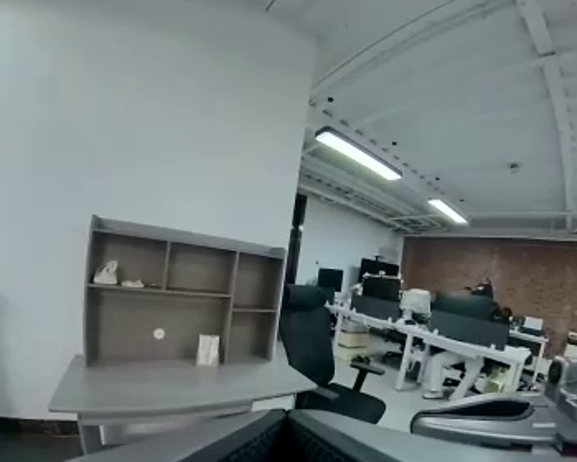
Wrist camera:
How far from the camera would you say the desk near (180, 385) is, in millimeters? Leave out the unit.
778

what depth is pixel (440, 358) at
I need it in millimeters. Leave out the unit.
2323

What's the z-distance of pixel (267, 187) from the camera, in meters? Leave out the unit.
1.397

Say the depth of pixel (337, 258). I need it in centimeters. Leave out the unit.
506.9

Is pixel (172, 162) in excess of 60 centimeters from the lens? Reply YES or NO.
YES

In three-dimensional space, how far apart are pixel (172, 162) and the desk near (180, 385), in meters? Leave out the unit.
0.979

